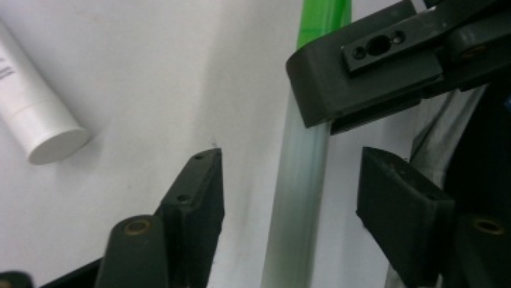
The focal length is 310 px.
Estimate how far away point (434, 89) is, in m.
0.121
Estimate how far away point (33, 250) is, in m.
0.149
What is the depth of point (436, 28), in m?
0.075
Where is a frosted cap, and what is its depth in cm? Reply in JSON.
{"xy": [50, 133], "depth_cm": 13.2}
